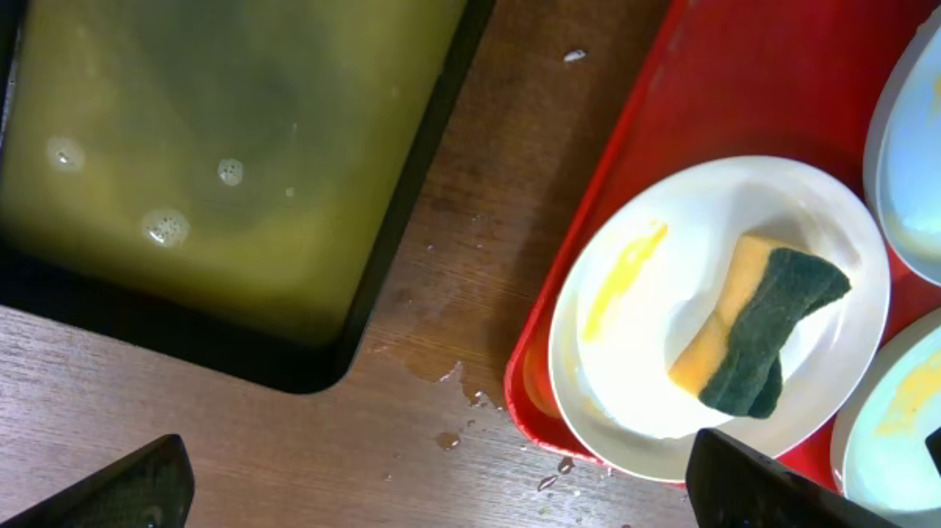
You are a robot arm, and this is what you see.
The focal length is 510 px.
From the camera's view, which way, left or right, would the gripper need to slide to meet the sponge? right
Would shifting the gripper to the left, as the camera sees it, shrink its sideways misalignment with the sponge? no
